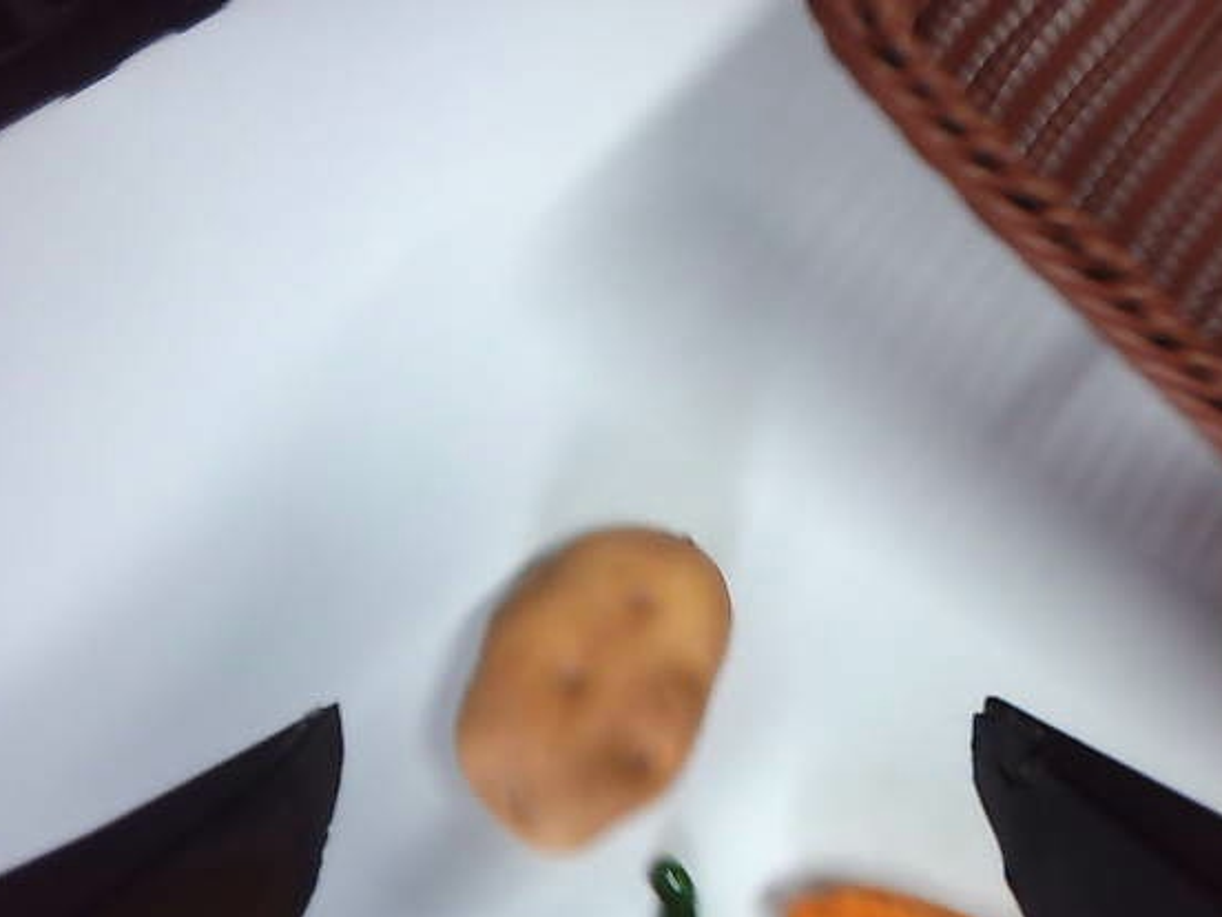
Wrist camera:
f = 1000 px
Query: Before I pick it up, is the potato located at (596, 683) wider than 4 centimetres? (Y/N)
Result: Y
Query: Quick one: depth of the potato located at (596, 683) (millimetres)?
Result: about 259 millimetres
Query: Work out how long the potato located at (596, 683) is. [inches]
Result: about 3.5 inches
